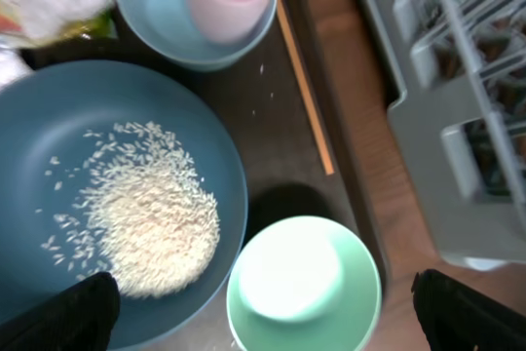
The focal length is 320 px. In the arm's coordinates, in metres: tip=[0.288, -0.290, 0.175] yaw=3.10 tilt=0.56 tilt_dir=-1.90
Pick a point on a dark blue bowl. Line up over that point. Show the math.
Dark blue bowl: at (83, 96)
Where the gripper would land: (228, 233)
Gap right in the image ≈ -0.115 m
Gap up in the image ≈ 0.106 m
Image right, in the arm's axes = (cos(yaw), sin(yaw)) = (cos(3.10), sin(3.10)) = (-0.999, 0.042)
Image up, in the arm's axes = (-sin(yaw), cos(yaw)) = (-0.042, -0.999)
Move = gap right * image right + gap up * image up = -0.115 * (-0.999, 0.042) + 0.106 * (-0.042, -0.999) = (0.110, -0.111) m
Target = tip + move = (0.288, -0.290) + (0.110, -0.111) = (0.398, -0.401) m
Distance to move = sqrt(0.110^2 + (-0.111)^2) = 0.156 m
Lined up before moving (within 0.02 m)? 0.156 >= 0.02, so no
